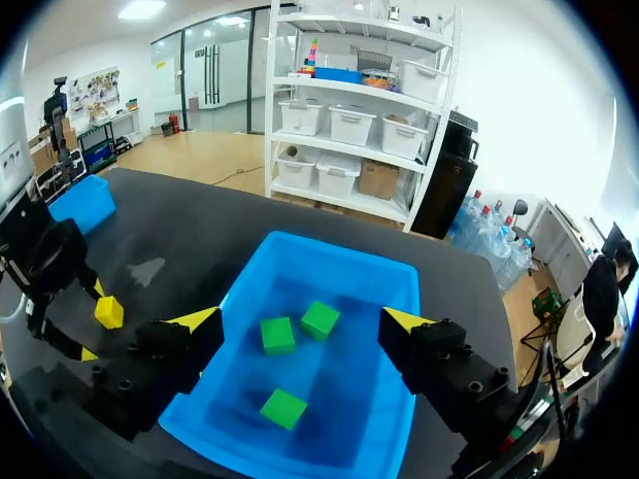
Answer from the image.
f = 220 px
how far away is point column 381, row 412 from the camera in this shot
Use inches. 5.6
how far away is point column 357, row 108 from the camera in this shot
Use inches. 51.5
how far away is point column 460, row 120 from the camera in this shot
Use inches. 45.4
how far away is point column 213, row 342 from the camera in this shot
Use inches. 3.8
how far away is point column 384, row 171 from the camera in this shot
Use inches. 56.1
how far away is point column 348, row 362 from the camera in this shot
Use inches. 8.0
